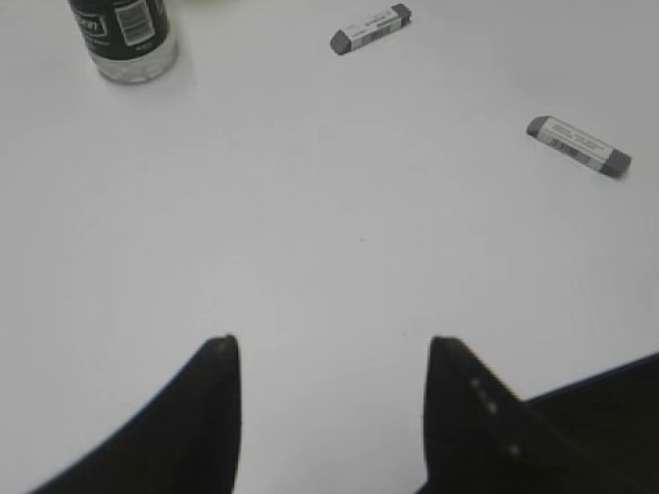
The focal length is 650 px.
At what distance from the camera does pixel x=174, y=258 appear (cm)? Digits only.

38.1

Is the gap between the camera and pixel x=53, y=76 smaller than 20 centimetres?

no

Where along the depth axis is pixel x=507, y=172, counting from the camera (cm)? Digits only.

41.4

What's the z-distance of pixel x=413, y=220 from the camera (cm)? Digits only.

39.5

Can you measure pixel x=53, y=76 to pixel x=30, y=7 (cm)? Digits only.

8.0

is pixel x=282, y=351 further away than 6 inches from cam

yes

